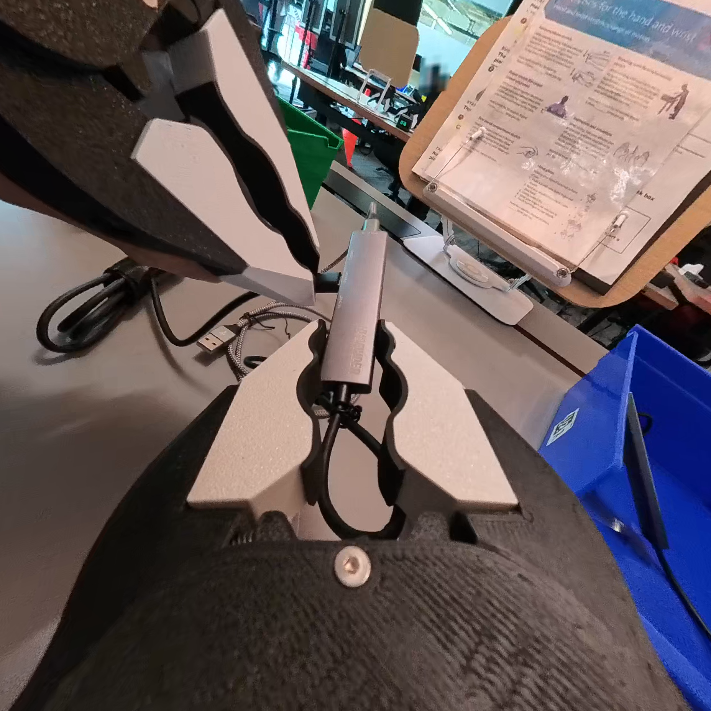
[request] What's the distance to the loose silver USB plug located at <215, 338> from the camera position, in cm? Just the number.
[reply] 22.1
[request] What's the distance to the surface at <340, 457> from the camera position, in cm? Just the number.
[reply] 20.9
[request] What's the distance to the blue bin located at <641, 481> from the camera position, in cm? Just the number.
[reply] 23.9
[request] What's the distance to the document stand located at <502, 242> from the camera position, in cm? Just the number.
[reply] 37.8
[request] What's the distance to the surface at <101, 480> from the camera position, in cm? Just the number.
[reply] 15.0
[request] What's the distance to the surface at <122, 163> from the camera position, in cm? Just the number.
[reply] 6.6
